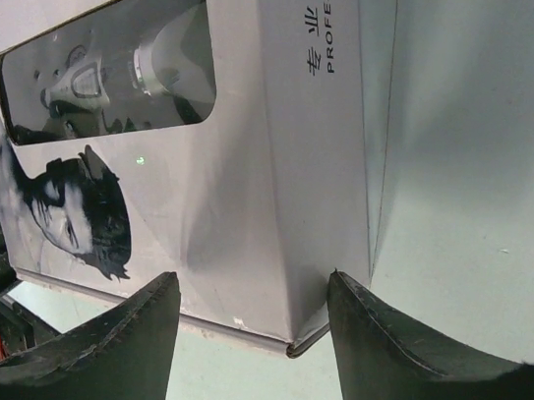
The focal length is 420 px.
Along where the gripper points, the separation between its tips and the box near column 173, row 152 is 3.2 centimetres.
The box near column 173, row 152 lies to the gripper's left.
